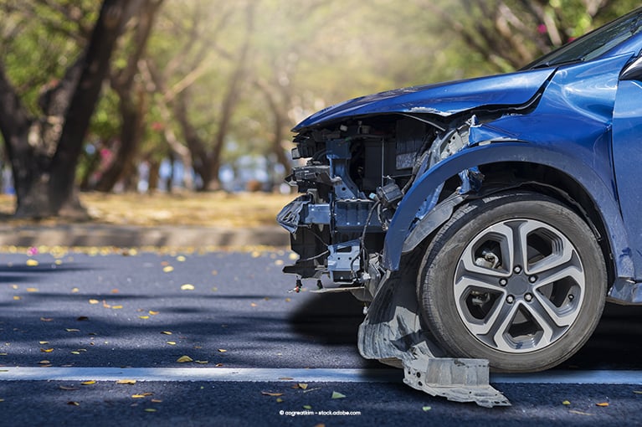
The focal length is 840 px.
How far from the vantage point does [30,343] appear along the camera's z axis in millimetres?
4836

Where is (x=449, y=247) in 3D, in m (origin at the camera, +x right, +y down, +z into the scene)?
(0.60, 0.16, 3.95)

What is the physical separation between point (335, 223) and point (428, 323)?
82 cm

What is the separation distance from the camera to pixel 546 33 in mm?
15555

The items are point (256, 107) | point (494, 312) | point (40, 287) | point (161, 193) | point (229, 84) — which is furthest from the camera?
point (256, 107)

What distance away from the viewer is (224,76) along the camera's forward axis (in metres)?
32.2

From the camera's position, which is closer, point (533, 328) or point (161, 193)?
point (533, 328)

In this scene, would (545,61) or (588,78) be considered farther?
(545,61)

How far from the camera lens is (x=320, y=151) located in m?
4.84

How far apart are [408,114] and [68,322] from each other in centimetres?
282

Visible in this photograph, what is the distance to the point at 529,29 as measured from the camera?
16.8m

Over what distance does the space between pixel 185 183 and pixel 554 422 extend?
40614mm

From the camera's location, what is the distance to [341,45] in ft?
93.7

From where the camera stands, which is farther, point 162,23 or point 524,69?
point 162,23

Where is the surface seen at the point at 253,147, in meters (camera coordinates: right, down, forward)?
(-5.04, -4.88, 62.31)

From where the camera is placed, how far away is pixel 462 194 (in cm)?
402

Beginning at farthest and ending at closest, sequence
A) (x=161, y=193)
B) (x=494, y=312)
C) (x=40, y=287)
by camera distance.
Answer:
(x=161, y=193), (x=40, y=287), (x=494, y=312)

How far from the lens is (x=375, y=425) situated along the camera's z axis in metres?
3.26

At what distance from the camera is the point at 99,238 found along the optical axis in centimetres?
1130

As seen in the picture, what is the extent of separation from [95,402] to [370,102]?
197 cm

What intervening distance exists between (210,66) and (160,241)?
19.0 metres

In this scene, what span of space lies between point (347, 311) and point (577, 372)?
2.31 meters

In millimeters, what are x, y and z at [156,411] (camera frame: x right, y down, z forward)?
(-672, 806, 3414)
